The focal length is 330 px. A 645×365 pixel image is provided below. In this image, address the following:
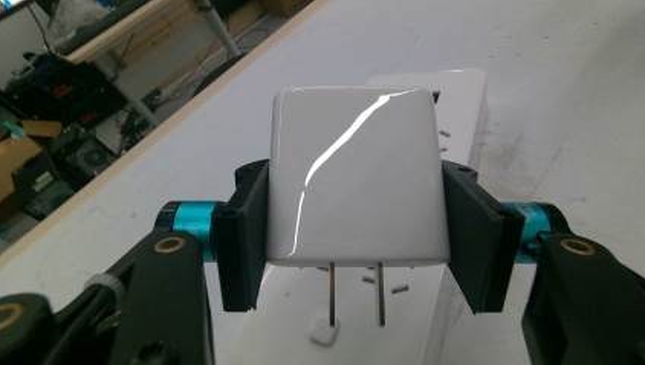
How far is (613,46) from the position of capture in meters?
0.231

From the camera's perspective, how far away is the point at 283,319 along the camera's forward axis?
153mm

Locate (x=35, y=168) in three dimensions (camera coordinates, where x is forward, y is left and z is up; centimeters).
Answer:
(133.1, 116.6, 5.6)

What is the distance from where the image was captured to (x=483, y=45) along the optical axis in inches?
11.19

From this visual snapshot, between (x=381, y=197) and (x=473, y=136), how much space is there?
13.7 centimetres

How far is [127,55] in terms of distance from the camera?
2.114 m

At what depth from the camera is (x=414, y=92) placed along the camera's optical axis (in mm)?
82

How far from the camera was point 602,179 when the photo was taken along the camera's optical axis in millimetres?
174

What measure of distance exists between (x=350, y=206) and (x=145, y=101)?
250.8 cm

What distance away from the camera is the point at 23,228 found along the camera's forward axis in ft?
5.841

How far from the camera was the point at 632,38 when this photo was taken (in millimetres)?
230

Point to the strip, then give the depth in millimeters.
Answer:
(457, 98), 209 millimeters

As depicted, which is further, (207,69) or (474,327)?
(207,69)

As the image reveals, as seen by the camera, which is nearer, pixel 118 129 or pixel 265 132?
pixel 265 132

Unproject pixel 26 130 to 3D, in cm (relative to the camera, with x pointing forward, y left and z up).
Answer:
(196.2, 177.5, 31.2)

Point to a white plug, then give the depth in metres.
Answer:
[355,177], 0.075 metres

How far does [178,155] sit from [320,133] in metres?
0.308

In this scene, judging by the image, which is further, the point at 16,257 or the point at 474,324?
the point at 16,257

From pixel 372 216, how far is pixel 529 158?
6.72 inches
